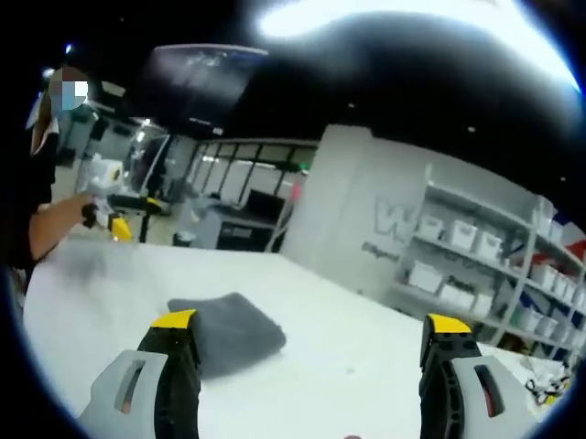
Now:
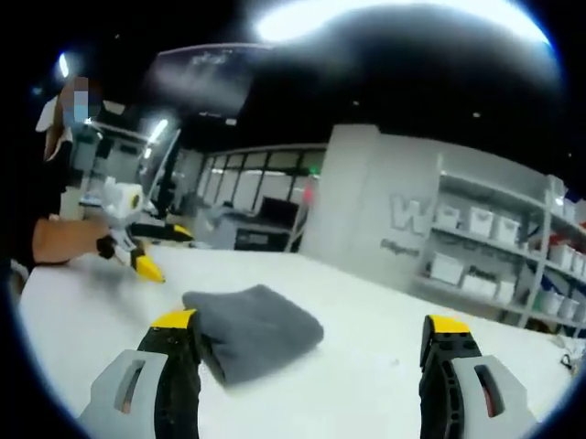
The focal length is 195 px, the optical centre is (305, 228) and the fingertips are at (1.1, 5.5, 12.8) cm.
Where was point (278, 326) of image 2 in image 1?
[246, 332]
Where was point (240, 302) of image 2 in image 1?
[214, 308]
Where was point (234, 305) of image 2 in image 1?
[211, 312]
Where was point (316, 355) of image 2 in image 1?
[278, 359]
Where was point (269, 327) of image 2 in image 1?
[238, 334]
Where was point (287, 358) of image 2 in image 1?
[252, 361]
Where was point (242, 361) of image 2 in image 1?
[214, 362]
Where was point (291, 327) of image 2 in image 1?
[257, 334]
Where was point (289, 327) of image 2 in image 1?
[256, 334]
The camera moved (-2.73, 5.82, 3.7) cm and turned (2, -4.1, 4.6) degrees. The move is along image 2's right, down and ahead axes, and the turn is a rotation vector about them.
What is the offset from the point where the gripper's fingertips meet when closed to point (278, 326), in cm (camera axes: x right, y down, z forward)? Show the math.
Match in image 1: (246, 332)
Lens distortion: too large to triangulate
Estimated depth ≈ 26.5 cm
Right of the camera ≈ -4.0 cm
Down from the camera ≈ 14.8 cm
From the fingertips = (right, down, depth) - fingertips = (-4.0, 14.8, 26.5) - (1.1, 5.5, 12.8) = (-5.1, 9.3, 13.7) cm
Between the fingers? no
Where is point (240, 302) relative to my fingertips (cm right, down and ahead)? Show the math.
Match in image 1: (214, 308)
Lens distortion: too large to triangulate
Estimated depth ≈ 30.2 cm
Right of the camera ≈ -11.1 cm
Down from the camera ≈ 12.7 cm
From the fingertips = (right, down, depth) - fingertips = (-11.1, 12.7, 30.2) - (1.1, 5.5, 12.8) = (-12.2, 7.2, 17.4) cm
Between the fingers? no
